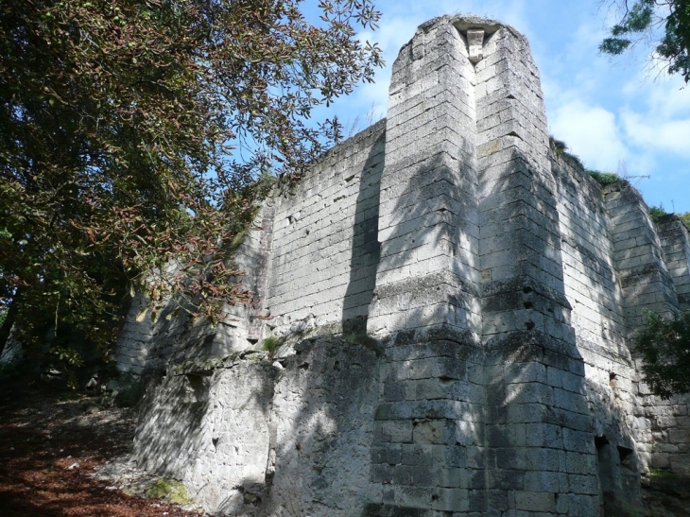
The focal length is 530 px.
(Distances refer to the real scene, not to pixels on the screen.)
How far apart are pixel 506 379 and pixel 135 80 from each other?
517 centimetres

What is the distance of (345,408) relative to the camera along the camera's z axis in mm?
6004

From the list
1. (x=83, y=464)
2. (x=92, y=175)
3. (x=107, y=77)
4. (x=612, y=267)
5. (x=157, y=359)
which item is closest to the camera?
(x=107, y=77)

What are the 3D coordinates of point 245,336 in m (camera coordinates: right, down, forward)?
(-1.93, 1.50, 10.27)

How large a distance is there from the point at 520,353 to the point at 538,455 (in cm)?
105

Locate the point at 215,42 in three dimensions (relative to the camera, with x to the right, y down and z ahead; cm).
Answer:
(-170, -285, 697)

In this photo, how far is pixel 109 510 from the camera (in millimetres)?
6660

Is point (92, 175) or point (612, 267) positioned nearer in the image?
point (92, 175)

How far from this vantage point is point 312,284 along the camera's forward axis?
9.91m

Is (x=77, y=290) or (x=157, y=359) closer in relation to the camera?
(x=77, y=290)

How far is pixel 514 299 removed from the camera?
6051mm

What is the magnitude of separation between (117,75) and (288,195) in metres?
6.37

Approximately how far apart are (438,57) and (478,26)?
0.88 meters

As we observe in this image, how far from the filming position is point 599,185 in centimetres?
1127

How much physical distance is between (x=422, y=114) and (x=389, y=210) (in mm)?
1421

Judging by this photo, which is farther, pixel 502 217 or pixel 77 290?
pixel 502 217

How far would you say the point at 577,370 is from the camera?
243 inches

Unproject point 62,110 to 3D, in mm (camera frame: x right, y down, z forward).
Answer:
(-3263, -1716, 6129)

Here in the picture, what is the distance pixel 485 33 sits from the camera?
7777 millimetres

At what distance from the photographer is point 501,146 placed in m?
6.95

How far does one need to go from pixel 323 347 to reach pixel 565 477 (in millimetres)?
2894

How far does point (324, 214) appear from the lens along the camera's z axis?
1035 centimetres

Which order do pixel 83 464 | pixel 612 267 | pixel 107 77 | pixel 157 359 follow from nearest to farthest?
pixel 107 77 < pixel 83 464 < pixel 612 267 < pixel 157 359
